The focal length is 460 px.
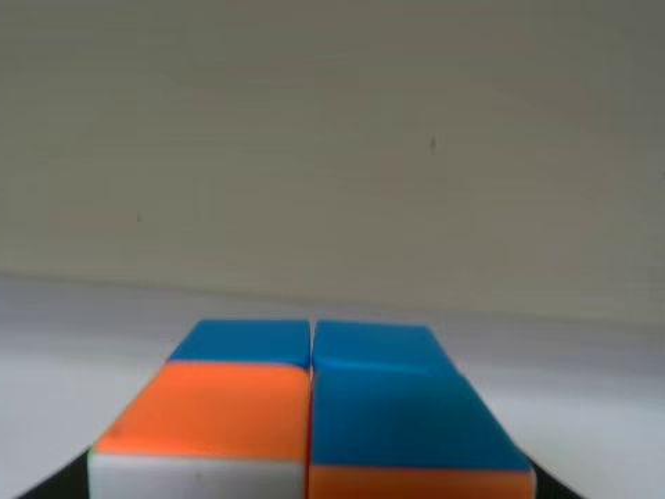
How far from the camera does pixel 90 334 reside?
0.227 m

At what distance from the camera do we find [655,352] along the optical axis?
270 millimetres

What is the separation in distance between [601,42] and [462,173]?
0.273 ft

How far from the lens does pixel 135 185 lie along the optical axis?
0.223m

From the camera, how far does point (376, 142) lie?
0.739 ft

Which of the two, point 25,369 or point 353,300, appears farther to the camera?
point 353,300

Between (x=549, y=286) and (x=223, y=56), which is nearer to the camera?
(x=223, y=56)

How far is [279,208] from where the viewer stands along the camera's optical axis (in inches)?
9.31

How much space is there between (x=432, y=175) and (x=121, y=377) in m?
0.181

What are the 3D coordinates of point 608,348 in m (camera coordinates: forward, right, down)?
(0.270, 0.161, 0.058)

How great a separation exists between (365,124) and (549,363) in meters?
0.163

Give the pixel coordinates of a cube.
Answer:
(319, 408)

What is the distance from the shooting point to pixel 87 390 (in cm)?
19.6

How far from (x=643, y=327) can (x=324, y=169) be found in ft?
0.743

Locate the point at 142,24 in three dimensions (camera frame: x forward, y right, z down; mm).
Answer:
(192, -82, -97)

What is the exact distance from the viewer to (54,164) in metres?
0.215

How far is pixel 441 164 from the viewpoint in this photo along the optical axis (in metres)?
0.233

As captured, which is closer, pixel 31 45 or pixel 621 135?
pixel 31 45
